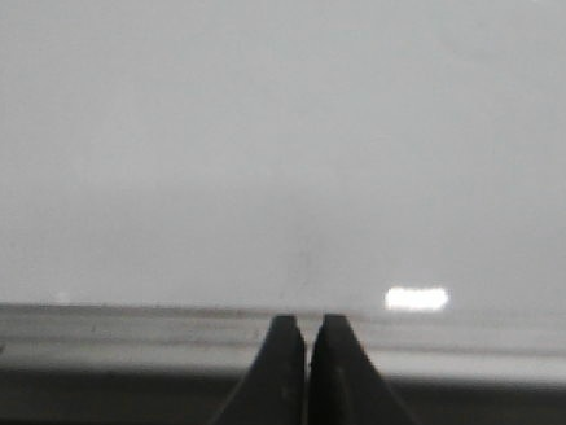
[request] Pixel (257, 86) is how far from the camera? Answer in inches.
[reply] roughly 7.6in
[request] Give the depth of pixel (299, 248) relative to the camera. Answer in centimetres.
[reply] roughly 18.9cm
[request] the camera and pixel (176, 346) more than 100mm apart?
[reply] yes
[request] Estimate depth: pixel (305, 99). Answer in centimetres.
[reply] roughly 19.2cm
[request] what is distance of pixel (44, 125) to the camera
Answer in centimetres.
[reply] roughly 19.9cm
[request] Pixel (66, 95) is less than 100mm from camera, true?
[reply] no
